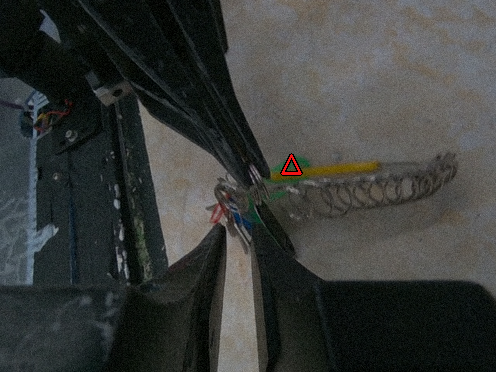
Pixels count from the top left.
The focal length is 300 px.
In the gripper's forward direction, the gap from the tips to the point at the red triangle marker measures 9.2 cm.
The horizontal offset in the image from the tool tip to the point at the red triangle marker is 3.9 cm right.
